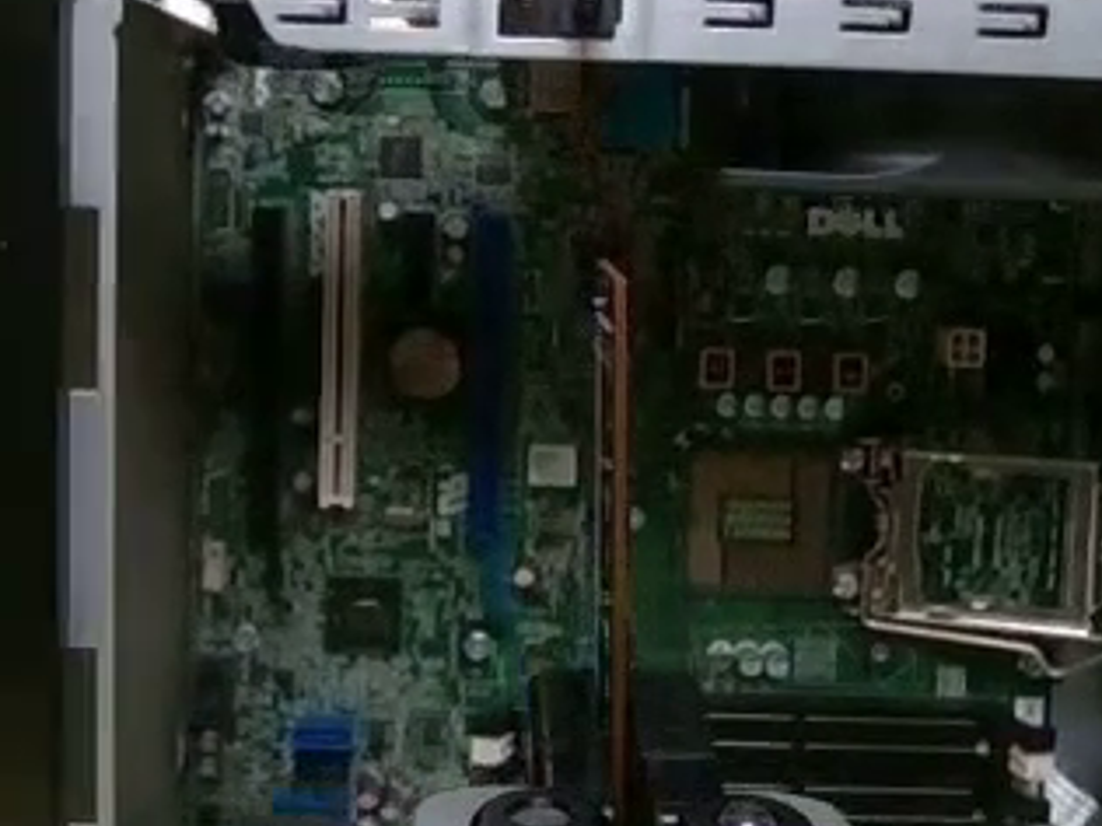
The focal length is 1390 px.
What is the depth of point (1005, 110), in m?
0.240
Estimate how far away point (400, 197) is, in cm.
38.2
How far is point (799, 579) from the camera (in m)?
0.387
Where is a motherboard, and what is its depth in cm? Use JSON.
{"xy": [851, 537], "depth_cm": 38.7}
